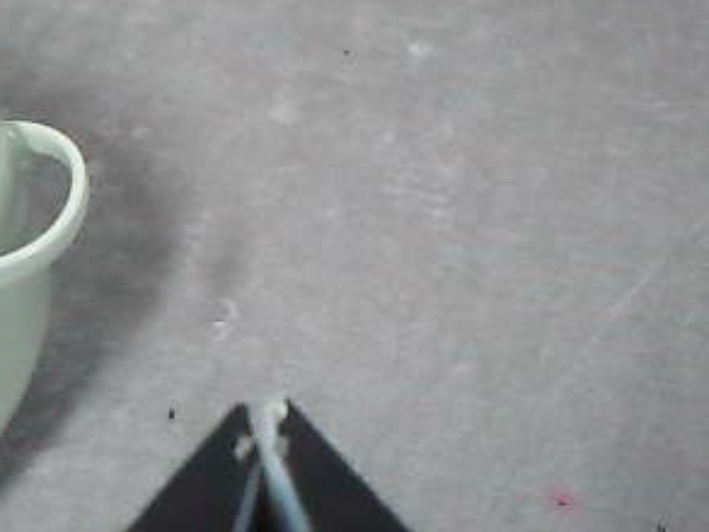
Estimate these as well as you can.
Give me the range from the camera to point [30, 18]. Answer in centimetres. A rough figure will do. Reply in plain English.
It's roughly 60 cm from the lens.
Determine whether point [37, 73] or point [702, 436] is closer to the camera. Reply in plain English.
Point [702, 436] sits closer.
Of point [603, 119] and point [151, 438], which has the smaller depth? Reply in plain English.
Going with point [151, 438].
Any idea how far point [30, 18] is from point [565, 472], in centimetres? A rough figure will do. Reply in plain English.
roughly 38 cm
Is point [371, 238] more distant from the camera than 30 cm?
yep
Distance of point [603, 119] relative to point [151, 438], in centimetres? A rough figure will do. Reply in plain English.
~28 cm
